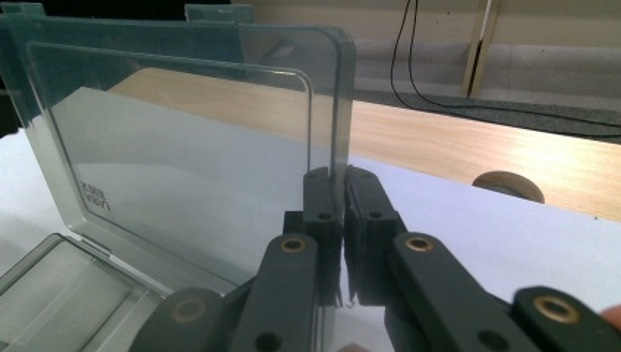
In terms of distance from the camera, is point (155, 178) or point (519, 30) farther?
point (519, 30)

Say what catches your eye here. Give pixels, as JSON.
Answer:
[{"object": "clear lid", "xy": [182, 154]}]

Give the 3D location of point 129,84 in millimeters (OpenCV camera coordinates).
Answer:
(-81, -41, 142)

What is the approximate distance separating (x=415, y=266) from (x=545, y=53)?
1.813 meters

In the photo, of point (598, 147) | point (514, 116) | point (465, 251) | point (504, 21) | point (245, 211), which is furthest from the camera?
point (514, 116)

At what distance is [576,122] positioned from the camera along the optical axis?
120.4cm

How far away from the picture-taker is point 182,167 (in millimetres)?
151

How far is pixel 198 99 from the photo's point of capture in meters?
0.119

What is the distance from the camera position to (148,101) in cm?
14.1

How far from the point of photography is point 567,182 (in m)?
0.245

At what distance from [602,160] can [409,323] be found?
290mm

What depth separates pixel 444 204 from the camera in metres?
0.222

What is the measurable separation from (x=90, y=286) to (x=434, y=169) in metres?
0.265

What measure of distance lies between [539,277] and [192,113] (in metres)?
0.203

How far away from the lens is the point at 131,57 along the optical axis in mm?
131

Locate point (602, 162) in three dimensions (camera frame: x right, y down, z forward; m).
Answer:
(0.234, -0.011, 0.252)

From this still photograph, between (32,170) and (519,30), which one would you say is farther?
(519,30)

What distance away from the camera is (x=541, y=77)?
55.23 inches
